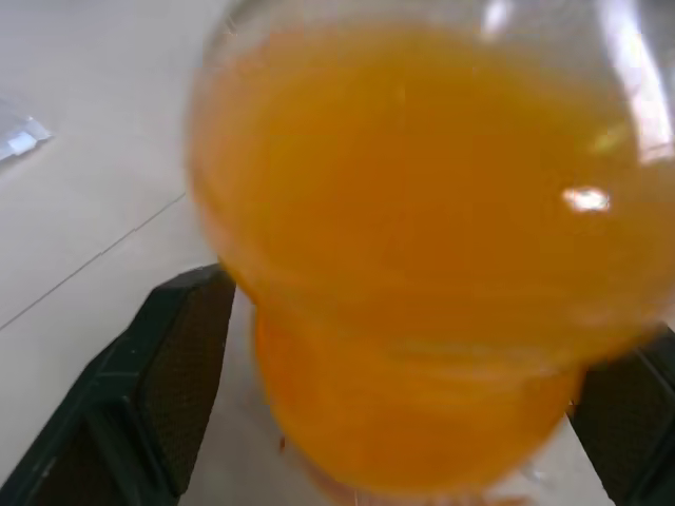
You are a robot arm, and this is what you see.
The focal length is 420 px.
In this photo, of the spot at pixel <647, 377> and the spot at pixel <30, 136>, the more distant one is the spot at pixel <30, 136>.
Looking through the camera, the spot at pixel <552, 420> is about 3.3 inches away.
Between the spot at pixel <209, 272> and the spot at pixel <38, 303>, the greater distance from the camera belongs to the spot at pixel <38, 303>.
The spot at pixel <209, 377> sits 3.1 inches from the camera.
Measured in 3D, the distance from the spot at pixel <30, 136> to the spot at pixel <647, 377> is 10.6 inches.
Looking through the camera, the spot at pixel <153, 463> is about 2.5 inches away.
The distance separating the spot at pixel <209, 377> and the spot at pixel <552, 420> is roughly 2.7 inches.
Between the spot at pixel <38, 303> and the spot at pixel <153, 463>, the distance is 5.0 inches.
